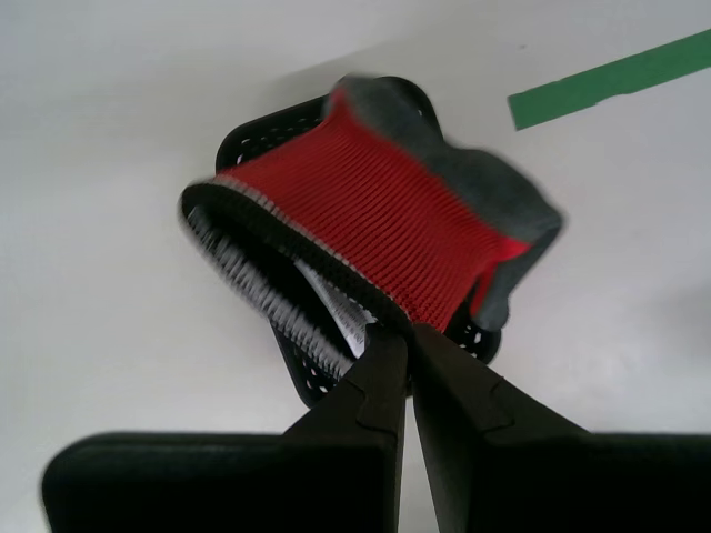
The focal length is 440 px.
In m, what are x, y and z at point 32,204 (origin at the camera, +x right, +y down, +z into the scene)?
(-0.246, -0.048, 0.325)

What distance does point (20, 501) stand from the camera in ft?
1.111

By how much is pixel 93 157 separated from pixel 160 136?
0.175 ft

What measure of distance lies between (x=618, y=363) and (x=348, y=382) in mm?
322

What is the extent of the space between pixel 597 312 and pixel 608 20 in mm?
211

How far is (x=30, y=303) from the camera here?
0.330 metres

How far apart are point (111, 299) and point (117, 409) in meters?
0.086

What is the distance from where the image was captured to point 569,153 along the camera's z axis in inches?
12.31

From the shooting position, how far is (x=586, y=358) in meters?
0.321

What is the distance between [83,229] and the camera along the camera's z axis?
325 mm

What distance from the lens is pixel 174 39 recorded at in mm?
314

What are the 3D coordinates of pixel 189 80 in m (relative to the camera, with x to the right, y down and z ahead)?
(-0.124, -0.137, 0.316)

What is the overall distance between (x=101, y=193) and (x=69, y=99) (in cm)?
7.3

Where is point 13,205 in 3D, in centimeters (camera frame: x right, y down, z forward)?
(-26.1, -4.7, 32.6)

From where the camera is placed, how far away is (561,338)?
1.054 feet

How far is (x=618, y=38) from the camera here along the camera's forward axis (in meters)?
0.307

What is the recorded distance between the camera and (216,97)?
31.6 centimetres

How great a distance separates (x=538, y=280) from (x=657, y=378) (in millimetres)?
116
